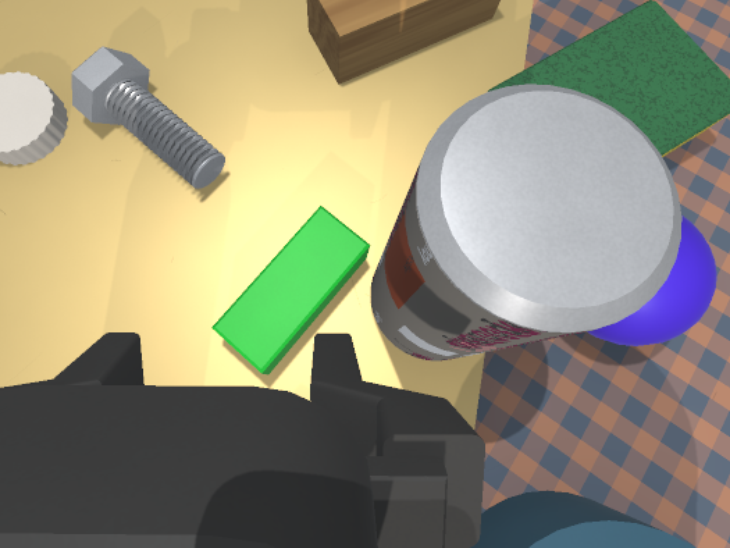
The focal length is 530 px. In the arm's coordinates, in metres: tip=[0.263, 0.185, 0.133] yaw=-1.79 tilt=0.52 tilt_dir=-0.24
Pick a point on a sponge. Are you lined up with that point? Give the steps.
Sponge: pixel (643, 75)
Where the gripper would land: (256, 368)
Error right in the picture ≈ 0.160 m
Error up in the picture ≈ 0.122 m
Picture right, in the arm's axes = (cos(yaw), sin(yaw)) = (cos(-1.79), sin(-1.79)) = (-0.217, -0.976)
Picture up, in the arm's axes = (-sin(yaw), cos(yaw)) = (0.976, -0.217)
Move = error right × picture right + error up × picture up = 0.160 × (-0.217, -0.976) + 0.122 × (0.976, -0.217) = (0.084, -0.183) m
Target = tip + move = (0.263, 0.185) + (0.084, -0.183) = (0.347, 0.002) m
Length of the move = √(0.084² + (-0.183)²) = 0.201 m
Lined up (within 0.02 m)? 0.201 ≥ 0.02, so no
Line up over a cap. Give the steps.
Cap: pixel (15, 118)
Where the gripper would land: (256, 368)
Error right in the picture ≈ -0.117 m
Error up in the picture ≈ 0.109 m
Picture right, in the arm's axes = (cos(yaw), sin(yaw)) = (cos(-1.79), sin(-1.79)) = (-0.217, -0.976)
Picture up, in the arm's axes = (-sin(yaw), cos(yaw)) = (0.976, -0.217)
Move = error right × picture right + error up × picture up = -0.117 × (-0.217, -0.976) + 0.109 × (0.976, -0.217) = (0.132, 0.091) m
Target = tip + move = (0.263, 0.185) + (0.132, 0.091) = (0.395, 0.276) m
Length of the move = √(0.132² + 0.091²) = 0.160 m
Lined up already (within 0.02 m)? 0.160 ≥ 0.02, so no
